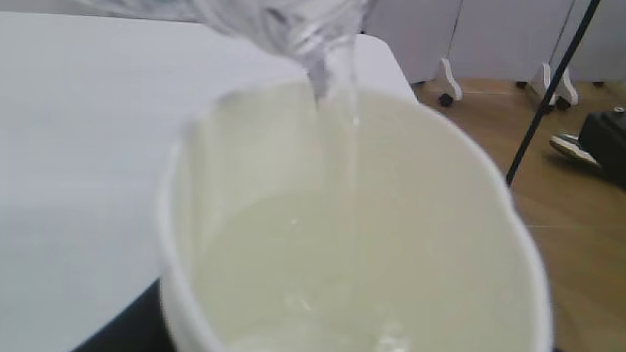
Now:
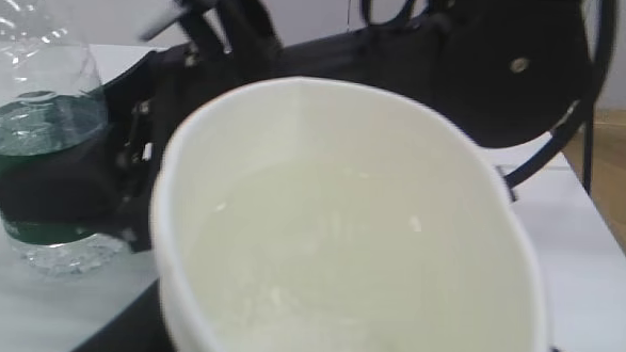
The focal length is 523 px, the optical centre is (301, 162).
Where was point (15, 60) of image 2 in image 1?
out of view
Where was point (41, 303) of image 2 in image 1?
out of view
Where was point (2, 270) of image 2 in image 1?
out of view
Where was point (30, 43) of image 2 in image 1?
out of view
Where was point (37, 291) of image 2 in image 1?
out of view
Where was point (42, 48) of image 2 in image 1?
out of view
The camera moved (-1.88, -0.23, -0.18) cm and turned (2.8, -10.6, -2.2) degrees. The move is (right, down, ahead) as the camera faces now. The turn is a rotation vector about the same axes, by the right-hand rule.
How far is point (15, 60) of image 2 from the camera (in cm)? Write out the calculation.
Match in image 1: out of view, so can't triangulate
Estimated depth ≈ 20.8 cm
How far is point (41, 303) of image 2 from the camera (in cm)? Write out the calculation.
Match in image 1: out of view, so can't triangulate
Estimated depth ≈ 25.8 cm
